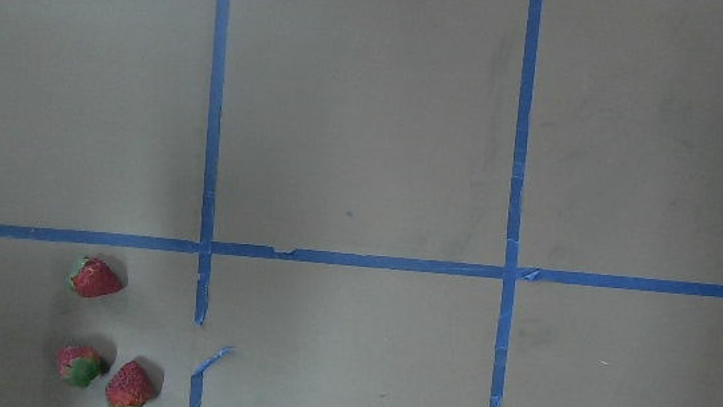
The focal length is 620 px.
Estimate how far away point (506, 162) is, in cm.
48.7
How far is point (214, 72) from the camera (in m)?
0.483
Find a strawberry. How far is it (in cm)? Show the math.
Position in the image: (92, 279)
Opposite edges: (76, 264), (106, 294)
Size in the image = √((106 - 76)² + (294 - 264)²) = 42 px
Physical size ≈ 3.1 cm
Distance from the camera = focal length × physical size / size in the image = 620 × 3.1 / 42 = 45.8 cm
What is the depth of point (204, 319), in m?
0.498
